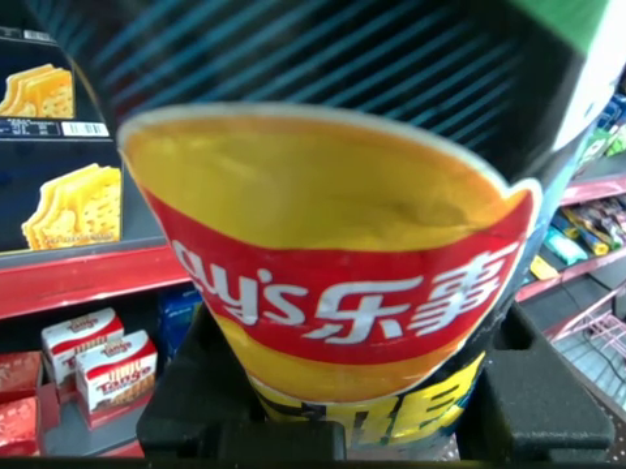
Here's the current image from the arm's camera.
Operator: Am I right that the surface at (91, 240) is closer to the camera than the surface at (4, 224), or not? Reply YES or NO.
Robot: NO
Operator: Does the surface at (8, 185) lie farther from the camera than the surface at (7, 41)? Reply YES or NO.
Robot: NO
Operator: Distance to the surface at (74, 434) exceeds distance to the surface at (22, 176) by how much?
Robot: It's 39.2 cm farther away.
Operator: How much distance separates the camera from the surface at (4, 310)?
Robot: Somewhere near 36.5 cm.
